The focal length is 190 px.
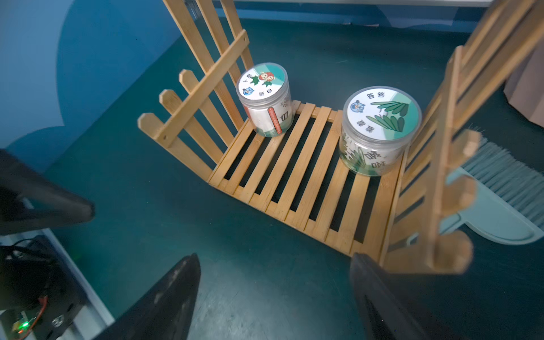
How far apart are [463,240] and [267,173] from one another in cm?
25.8

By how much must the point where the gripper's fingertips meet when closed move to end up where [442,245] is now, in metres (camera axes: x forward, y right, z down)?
(0.022, 0.104, -0.001)

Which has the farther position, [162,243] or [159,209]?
[159,209]

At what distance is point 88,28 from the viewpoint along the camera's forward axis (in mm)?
502

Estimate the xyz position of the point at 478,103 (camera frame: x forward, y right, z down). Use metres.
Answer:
(0.146, 0.158, -0.040)

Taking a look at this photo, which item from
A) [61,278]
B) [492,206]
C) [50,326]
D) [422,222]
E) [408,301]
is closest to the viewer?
[408,301]

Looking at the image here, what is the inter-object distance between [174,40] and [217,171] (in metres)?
0.59

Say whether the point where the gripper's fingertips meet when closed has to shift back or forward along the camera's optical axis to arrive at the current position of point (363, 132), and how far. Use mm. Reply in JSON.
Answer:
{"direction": "forward", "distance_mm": 131}

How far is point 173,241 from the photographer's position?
320mm

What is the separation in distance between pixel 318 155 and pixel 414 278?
0.20 m

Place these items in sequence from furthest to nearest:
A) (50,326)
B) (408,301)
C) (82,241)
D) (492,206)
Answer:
(82,241)
(50,326)
(492,206)
(408,301)

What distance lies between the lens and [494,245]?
0.767ft

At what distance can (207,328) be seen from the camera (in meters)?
0.25

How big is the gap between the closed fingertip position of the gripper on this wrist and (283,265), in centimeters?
19.7

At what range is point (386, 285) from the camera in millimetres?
72

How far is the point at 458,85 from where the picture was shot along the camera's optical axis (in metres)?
0.17

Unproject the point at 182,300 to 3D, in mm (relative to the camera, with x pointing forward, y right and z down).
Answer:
(84, -40, 58)

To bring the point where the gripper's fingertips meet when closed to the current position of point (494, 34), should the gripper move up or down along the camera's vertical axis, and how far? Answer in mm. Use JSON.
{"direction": "up", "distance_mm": 141}

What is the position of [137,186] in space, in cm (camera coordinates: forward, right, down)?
(39.1, -27.7, 5.2)

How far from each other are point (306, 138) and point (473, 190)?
0.25 metres

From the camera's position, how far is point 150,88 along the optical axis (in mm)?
557

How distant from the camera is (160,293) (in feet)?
0.23

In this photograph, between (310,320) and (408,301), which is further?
(310,320)

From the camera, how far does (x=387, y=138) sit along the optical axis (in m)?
0.22

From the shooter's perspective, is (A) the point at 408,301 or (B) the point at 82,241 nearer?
(A) the point at 408,301

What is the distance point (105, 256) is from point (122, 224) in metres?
0.05

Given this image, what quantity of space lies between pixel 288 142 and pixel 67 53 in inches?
24.14
